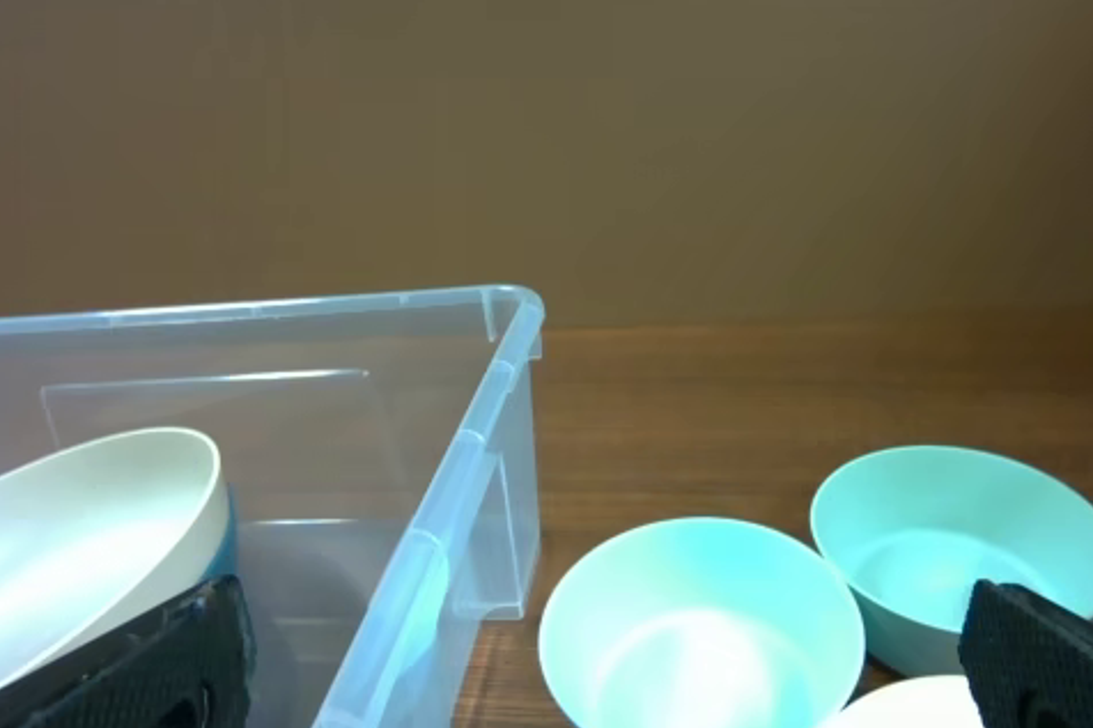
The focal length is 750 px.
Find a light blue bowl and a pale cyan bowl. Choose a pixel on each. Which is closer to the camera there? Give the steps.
Light blue bowl: at (703, 628), depth ≈ 32.7 cm
Pale cyan bowl: at (942, 517), depth ≈ 36.5 cm
Comparison: 32.7 < 36.5
Answer: light blue bowl
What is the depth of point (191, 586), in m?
0.293
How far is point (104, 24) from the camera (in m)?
0.564
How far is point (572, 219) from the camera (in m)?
0.603
